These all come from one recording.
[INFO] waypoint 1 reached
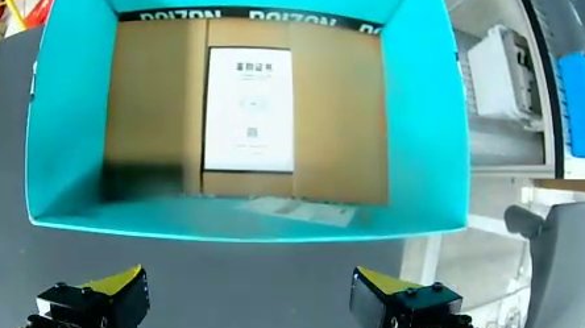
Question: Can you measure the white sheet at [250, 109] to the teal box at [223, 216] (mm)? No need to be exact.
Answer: Estimated: 164 mm.

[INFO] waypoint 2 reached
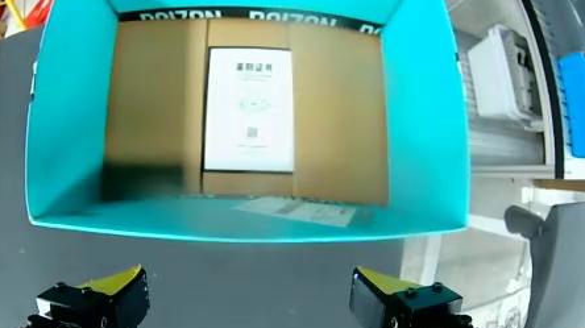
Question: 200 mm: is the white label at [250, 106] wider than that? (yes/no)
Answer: no

